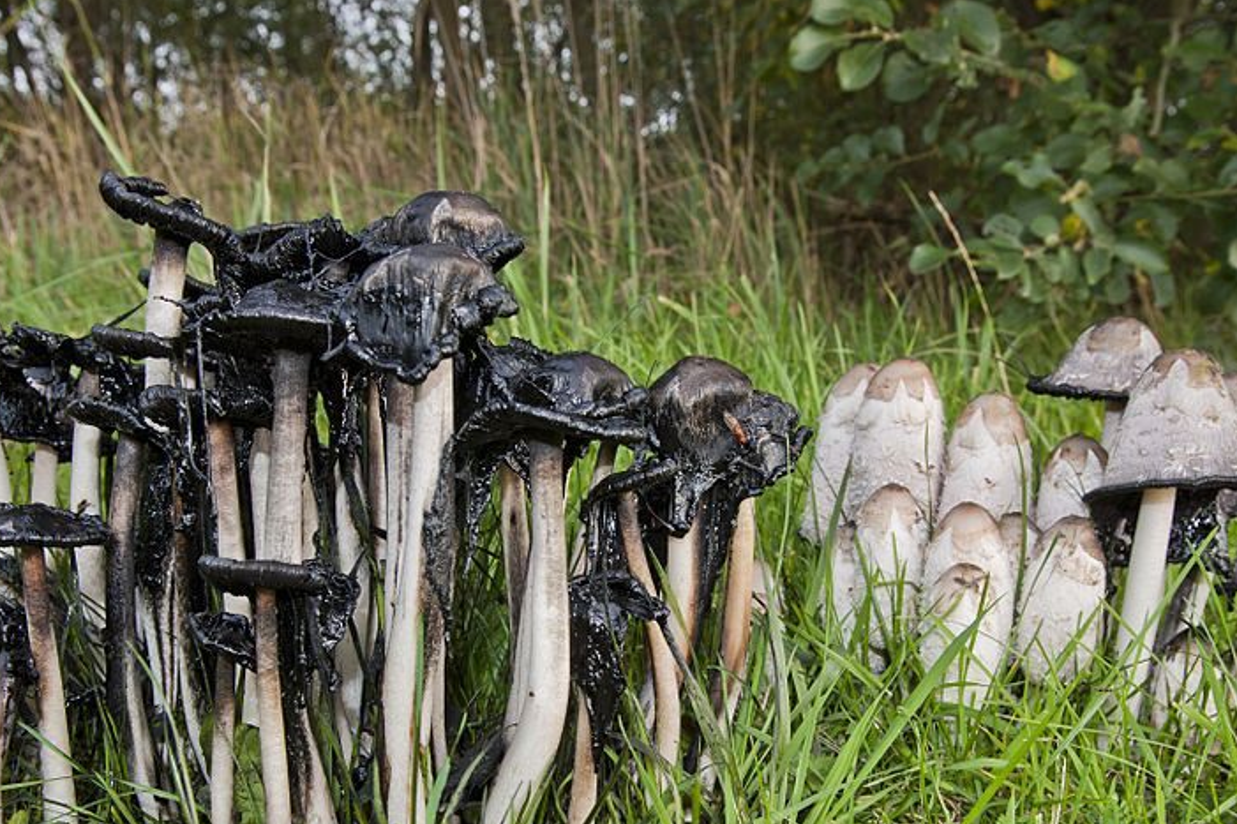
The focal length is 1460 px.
est. length of the black decaying mushroom cap at (x=419, y=311)	5.5cm.
est. length of the white mushroom cap at (x=890, y=556)	7.7cm.
the black decaying mushroom cap at (x=419, y=311) camera range	44.2cm.
the white mushroom cap at (x=890, y=556)/the white mushroom stalk base at (x=533, y=667) closer to camera	The white mushroom stalk base.
depth reading for the mushroom stem at (x=267, y=653)	49.0cm.
range to the cluster of mushrooms at (x=332, y=549)	55.0cm.
